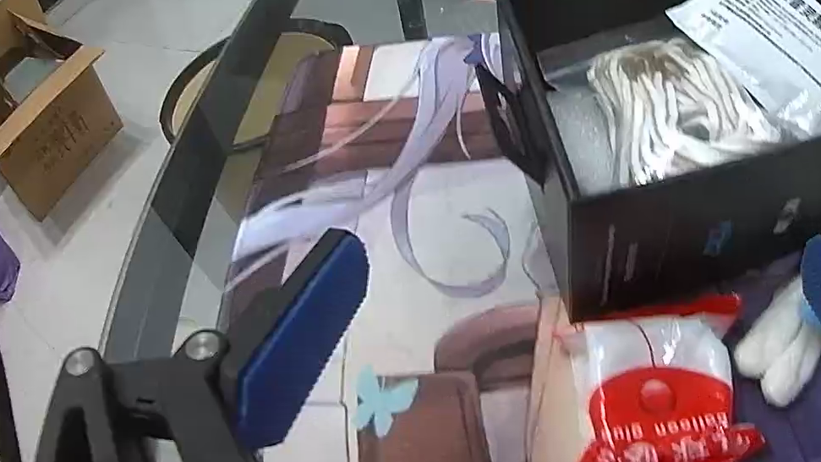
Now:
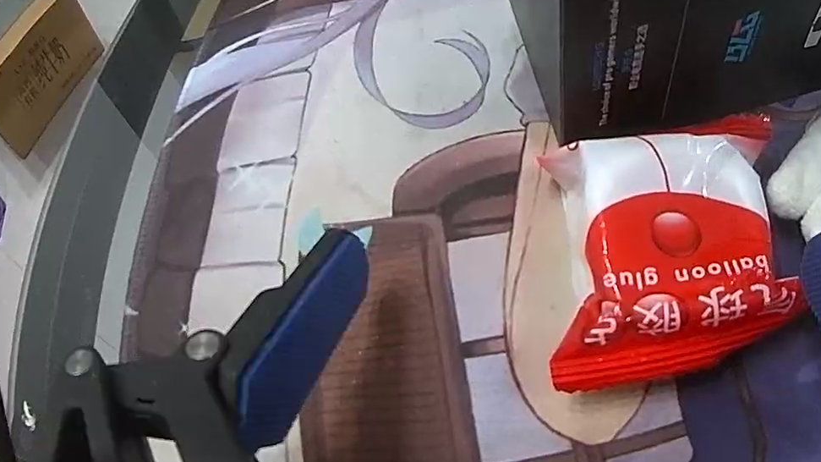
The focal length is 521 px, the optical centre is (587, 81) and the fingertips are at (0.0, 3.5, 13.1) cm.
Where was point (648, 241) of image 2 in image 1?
[636, 404]
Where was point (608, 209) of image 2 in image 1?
[605, 382]
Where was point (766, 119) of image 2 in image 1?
[737, 297]
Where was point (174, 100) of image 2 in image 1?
[227, 240]
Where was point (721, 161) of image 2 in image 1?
[696, 338]
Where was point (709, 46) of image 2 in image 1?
[690, 244]
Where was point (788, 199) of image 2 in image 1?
[751, 362]
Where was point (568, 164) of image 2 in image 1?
[575, 340]
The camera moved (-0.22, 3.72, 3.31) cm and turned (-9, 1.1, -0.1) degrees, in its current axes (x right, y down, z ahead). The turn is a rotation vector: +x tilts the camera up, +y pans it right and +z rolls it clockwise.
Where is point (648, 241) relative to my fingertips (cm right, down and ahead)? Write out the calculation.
Match in image 1: (636, 404)
Lens distortion: too large to triangulate
Depth ~ 11.0 cm
Right of the camera ~ 1.4 cm
Down from the camera ~ 3.5 cm
Offset = (right, down, depth) - fingertips = (1.4, 3.5, 11.0) - (0.0, 3.5, 13.1) = (1.4, 0.0, -2.1) cm
Would closing now pinch that exact spot? yes
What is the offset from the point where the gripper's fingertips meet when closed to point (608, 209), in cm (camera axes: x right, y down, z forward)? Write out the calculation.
Match in image 1: (605, 382)
Lens distortion: too large to triangulate
Depth ~ 11.4 cm
Right of the camera = (x - centre x) * depth / focal length = (608 - 587) * 11.4 / 521 = 0.5 cm
Down from the camera = (y - centre y) * depth / focal length = (209 - 81) * 11.4 / 521 = 2.8 cm
Offset = (right, down, depth) - fingertips = (0.5, 2.8, 11.4) - (0.0, 3.5, 13.1) = (0.5, -0.7, -1.7) cm
Would closing now pinch that exact spot? maybe
